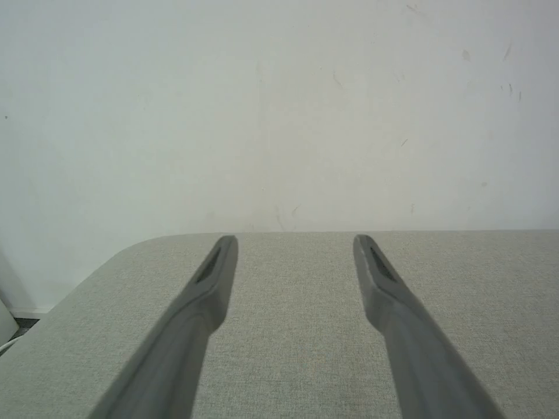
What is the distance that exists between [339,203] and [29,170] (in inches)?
25.97

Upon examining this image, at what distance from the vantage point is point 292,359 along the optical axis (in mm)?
249

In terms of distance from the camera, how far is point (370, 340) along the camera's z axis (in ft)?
0.814

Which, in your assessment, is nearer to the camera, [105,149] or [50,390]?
[50,390]

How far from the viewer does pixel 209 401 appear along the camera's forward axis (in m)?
0.232

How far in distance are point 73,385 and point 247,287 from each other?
178 millimetres

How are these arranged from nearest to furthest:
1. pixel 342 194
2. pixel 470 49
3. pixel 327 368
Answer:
pixel 327 368 < pixel 470 49 < pixel 342 194

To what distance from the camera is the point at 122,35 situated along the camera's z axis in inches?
18.67

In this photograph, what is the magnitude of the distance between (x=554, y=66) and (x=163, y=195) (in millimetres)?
745

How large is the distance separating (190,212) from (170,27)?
13.55 inches

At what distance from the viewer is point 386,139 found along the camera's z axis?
0.492 m

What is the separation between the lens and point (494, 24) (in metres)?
0.383

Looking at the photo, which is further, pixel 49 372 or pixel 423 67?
pixel 423 67

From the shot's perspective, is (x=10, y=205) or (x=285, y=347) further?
(x=10, y=205)

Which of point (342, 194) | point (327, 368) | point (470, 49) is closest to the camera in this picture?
point (327, 368)

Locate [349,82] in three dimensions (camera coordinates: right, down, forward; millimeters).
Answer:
(115, -210, 457)

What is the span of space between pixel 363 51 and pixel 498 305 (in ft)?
1.301

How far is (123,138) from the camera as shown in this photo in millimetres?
566

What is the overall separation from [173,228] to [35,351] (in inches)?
14.60

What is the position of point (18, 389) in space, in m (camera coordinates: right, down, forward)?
(-0.231, 0.160, 0.260)

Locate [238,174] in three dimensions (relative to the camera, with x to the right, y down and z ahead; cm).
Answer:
(-8.0, -7.0, 56.9)

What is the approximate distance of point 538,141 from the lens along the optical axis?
45.0cm

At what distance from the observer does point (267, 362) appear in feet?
0.823
